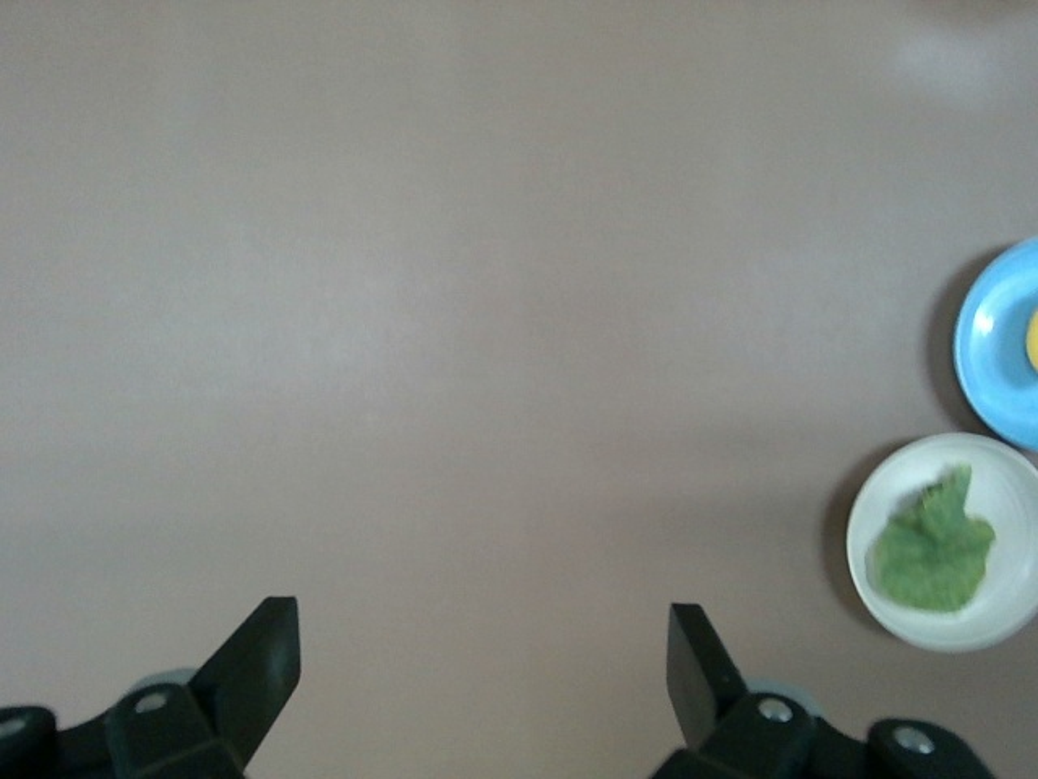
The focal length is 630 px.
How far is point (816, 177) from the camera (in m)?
0.585
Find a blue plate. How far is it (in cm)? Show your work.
Position in the image: (993, 349)
Opposite edges: (995, 260), (995, 432)
Size in pixels = 432 - 260 = 172 px
True size ≈ 15.5 cm
Distance from the camera = focal length × true size / size in pixels = 630 × 15.5 / 172 = 56.8 cm
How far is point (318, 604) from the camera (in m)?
0.601
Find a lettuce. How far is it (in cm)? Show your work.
Position in the image: (931, 544)
Opposite edges: (896, 513), (985, 567)
Size in pixels = √((985 - 896)² + (567 - 513)²) = 104 px
True size ≈ 9.7 cm
Distance from the camera = focal length × true size / size in pixels = 630 × 9.7 / 104 = 58.8 cm
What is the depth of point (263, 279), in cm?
58.8
